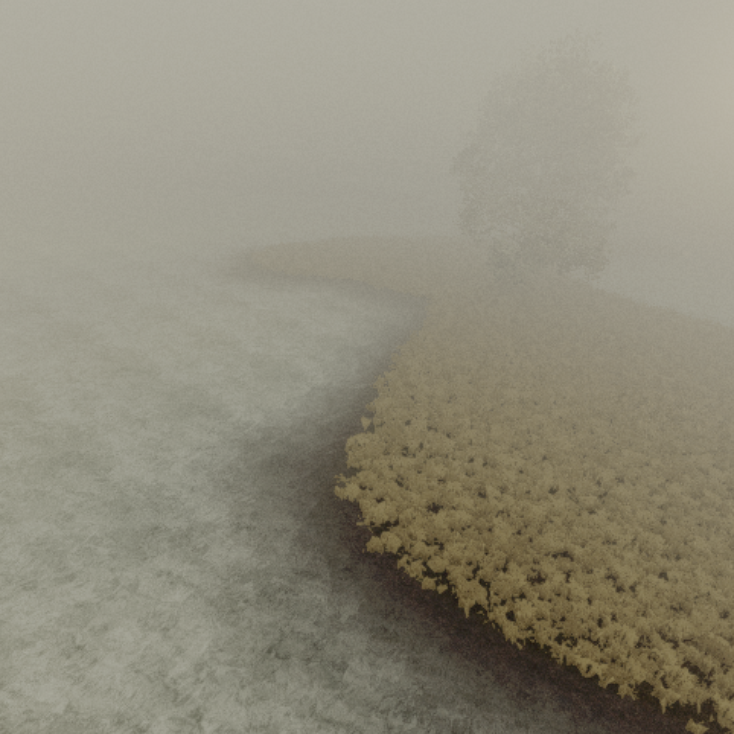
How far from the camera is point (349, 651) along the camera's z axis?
11358 millimetres

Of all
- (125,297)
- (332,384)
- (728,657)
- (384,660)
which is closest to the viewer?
(384,660)

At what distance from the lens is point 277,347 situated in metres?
26.8

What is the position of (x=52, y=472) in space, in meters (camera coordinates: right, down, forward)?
(-10.42, 3.50, 15.70)

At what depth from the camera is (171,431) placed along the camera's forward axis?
60.6 feet

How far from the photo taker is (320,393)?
22468mm

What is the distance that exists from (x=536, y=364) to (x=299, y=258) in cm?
2466

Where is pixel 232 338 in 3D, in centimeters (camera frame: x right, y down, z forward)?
(-766, -159, 2729)

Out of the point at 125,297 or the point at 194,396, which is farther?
the point at 125,297

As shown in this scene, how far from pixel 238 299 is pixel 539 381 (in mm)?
20218

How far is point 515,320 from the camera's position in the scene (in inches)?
1337

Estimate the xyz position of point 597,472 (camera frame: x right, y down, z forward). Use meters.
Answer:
(8.68, 4.00, 18.72)

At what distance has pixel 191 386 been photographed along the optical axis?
21868mm

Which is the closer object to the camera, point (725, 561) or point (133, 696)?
point (133, 696)

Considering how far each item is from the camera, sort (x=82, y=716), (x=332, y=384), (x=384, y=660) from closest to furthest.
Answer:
(x=82, y=716)
(x=384, y=660)
(x=332, y=384)

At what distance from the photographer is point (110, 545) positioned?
1331 cm

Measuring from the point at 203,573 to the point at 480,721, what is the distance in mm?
7488
